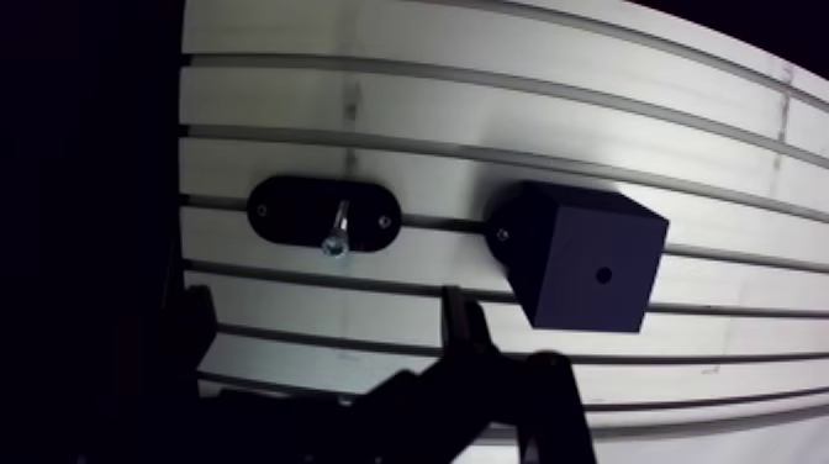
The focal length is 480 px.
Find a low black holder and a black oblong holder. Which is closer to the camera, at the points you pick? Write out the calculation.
Low black holder: pixel (574, 237), depth ≈ 25.0 cm
Black oblong holder: pixel (291, 201), depth ≈ 30.1 cm
Compare the depths: 25.0 < 30.1
Answer: low black holder
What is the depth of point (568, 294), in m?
0.260
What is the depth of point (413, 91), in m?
0.292
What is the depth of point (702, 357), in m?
0.365
